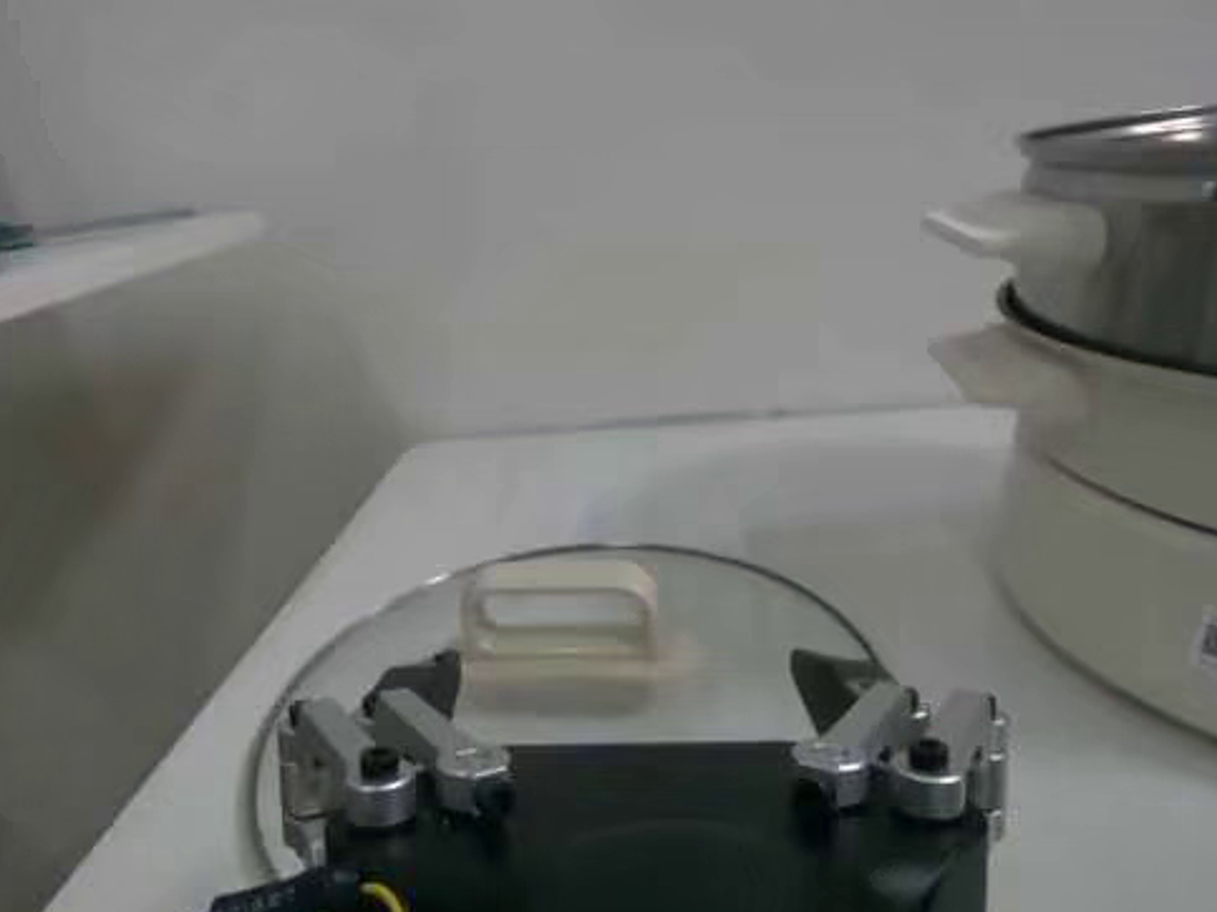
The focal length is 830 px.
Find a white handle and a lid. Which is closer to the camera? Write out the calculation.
White handle: at (1016, 228), depth ≈ 30.6 cm
Lid: at (641, 598), depth ≈ 33.9 cm
Depths: 30.6 < 33.9
Closer: white handle
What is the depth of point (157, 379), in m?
0.72
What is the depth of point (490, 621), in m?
0.37
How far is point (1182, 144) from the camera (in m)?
0.26
